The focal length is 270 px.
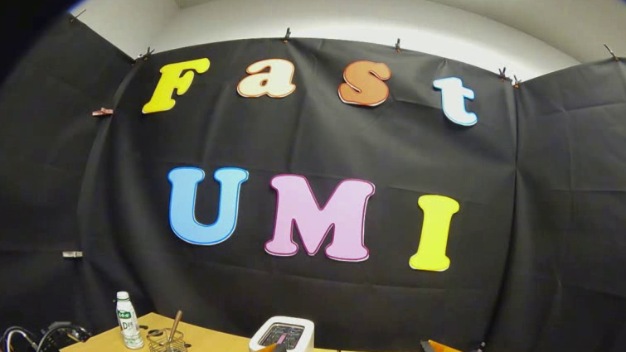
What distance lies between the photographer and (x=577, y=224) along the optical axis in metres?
0.590

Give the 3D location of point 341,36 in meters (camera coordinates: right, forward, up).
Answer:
(0.110, 1.237, 0.851)

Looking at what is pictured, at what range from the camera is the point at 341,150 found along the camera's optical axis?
1.011 meters

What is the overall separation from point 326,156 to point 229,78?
62.1 centimetres

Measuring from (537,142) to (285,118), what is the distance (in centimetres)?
108.3

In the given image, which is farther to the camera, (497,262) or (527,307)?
(497,262)

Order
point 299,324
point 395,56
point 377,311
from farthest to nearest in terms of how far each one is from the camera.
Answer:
point 395,56, point 377,311, point 299,324

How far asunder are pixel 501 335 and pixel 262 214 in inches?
44.29

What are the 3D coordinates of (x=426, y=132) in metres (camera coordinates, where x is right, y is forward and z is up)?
(0.445, 1.009, 0.214)

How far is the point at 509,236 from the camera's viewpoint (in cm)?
87.0

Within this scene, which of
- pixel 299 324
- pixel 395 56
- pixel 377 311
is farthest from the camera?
pixel 395 56

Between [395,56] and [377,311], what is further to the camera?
[395,56]

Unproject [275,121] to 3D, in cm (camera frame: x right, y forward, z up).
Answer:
(-15.4, 107.5, 25.6)

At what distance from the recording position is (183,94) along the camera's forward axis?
1060 millimetres

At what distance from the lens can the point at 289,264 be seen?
916 mm

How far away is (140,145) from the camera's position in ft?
3.223

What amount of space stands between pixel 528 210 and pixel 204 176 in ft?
4.345

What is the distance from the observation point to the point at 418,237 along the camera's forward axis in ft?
2.960

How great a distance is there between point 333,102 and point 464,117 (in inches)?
22.21

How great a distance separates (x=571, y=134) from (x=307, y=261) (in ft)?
3.993

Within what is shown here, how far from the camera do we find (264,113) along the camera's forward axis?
1088mm

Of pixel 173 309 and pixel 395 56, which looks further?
pixel 395 56

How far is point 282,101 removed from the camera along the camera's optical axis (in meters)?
1.094
